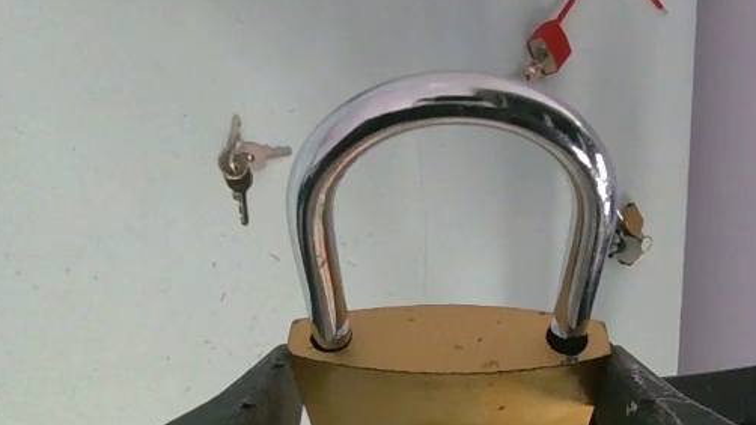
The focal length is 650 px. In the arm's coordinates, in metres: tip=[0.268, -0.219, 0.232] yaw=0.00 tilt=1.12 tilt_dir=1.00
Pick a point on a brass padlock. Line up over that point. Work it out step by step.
Brass padlock: pixel (472, 377)
Going straight down, the gripper lands at: (458, 366)
Offset right in the image ≈ -0.015 m (measured parallel to the ground, though from here the point appears right of the landing spot)
Offset up in the image ≈ 0.001 m
Image right, in the arm's axes = (cos(yaw), sin(yaw)) = (cos(0.00), sin(0.00)) = (1.000, 0.000)
Image up, in the arm's axes = (-sin(yaw), cos(yaw)) = (0.000, 1.000)
Move = offset right × image right + offset up × image up = -0.015 × (1.000, 0.000) + 0.001 × (0.000, 1.000) = (-0.015, 0.001) m
Target = tip + move = (0.268, -0.219) + (-0.015, 0.001) = (0.253, -0.218) m
Distance to move = √((-0.015)² + 0.001²) = 0.015 m
Already lined up (within 0.02 m)? 0.015 < 0.02, so yes
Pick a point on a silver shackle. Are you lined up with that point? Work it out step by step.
Silver shackle: pixel (435, 98)
Going straight down, the gripper lands at: (458, 366)
Offset right in the image ≈ -0.042 m
Offset up in the image ≈ 0.047 m
Image right, in the arm's axes = (cos(yaw), sin(yaw)) = (cos(0.00), sin(0.00)) = (1.000, 0.000)
Image up, in the arm's axes = (-sin(yaw), cos(yaw)) = (0.000, 1.000)
Move = offset right × image right + offset up × image up = -0.042 × (1.000, 0.000) + 0.047 × (0.000, 1.000) = (-0.042, 0.047) m
Target = tip + move = (0.268, -0.219) + (-0.042, 0.047) = (0.226, -0.172) m
Distance to move = √((-0.042)² + 0.047²) = 0.063 m
Lined up (within 0.02 m)? 0.063 ≥ 0.02, so no
